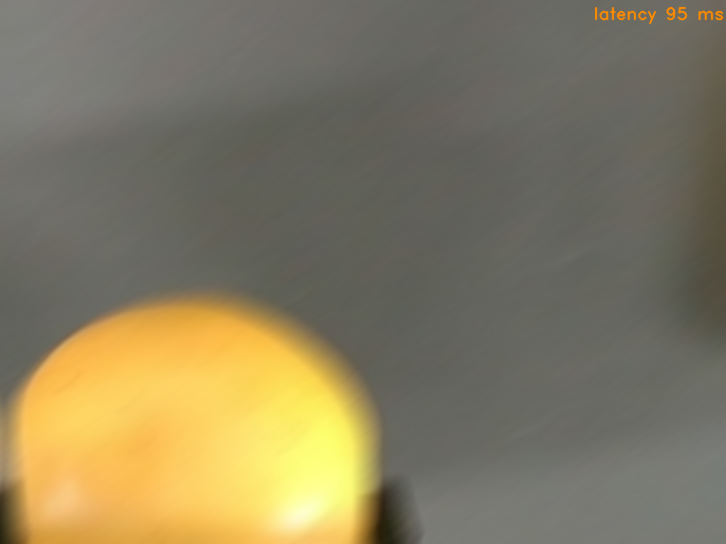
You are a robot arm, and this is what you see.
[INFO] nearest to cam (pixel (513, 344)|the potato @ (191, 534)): The potato @ (191, 534)
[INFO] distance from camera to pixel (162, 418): 13.0 cm
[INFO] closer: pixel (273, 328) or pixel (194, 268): Pixel (273, 328)
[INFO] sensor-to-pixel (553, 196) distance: 25.3 cm
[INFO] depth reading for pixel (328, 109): 22.3 cm
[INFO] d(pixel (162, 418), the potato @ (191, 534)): 1.5 cm
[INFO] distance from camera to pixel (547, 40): 22.5 cm
